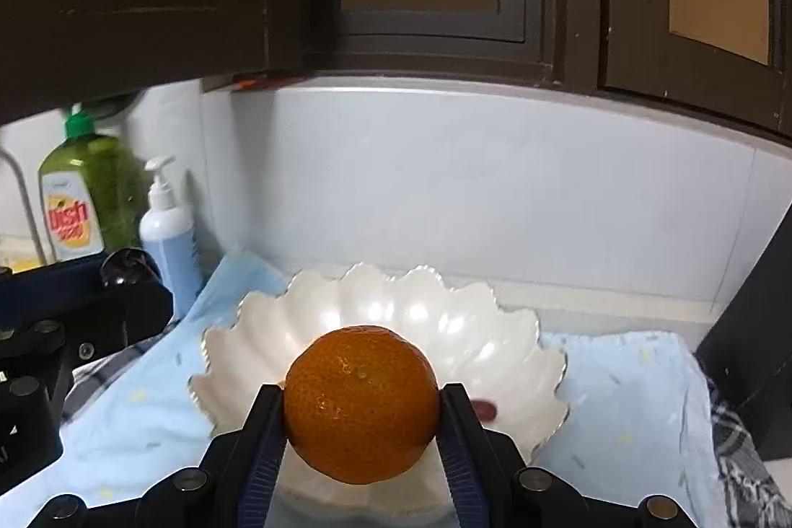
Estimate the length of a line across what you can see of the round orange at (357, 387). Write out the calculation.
True size ≈ 4.3 cm
Edge pixels: (348, 326), (372, 483)
Apparent size = √((372 − 348)² + (483 − 326)²) = 159 px
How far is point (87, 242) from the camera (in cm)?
40.4
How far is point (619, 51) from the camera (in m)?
0.37
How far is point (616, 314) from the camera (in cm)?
42.5
